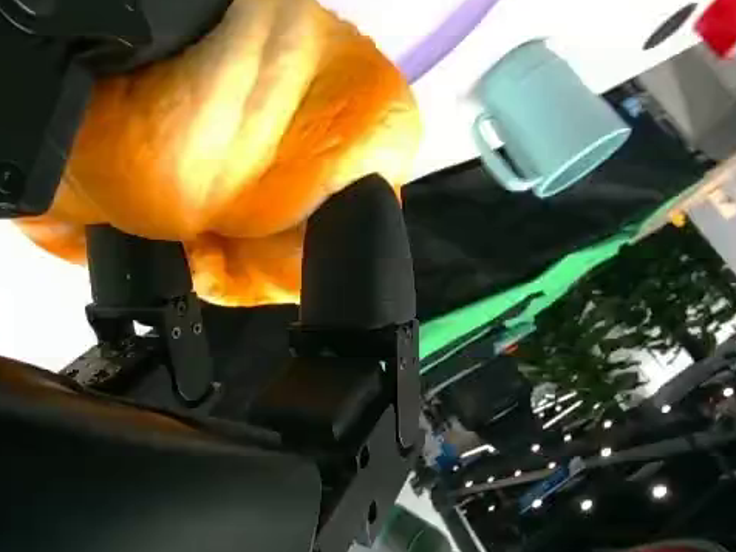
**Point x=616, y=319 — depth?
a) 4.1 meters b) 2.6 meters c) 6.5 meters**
a)

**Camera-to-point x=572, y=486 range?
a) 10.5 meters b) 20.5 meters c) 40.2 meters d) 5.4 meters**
d)

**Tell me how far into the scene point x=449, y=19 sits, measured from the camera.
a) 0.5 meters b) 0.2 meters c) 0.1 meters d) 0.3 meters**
d)

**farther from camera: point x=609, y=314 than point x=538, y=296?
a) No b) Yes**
b)

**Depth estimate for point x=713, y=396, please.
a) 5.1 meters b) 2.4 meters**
a)

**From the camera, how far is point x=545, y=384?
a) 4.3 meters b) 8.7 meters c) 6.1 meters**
a)

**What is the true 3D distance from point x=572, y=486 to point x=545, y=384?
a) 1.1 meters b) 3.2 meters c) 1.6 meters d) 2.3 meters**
c)

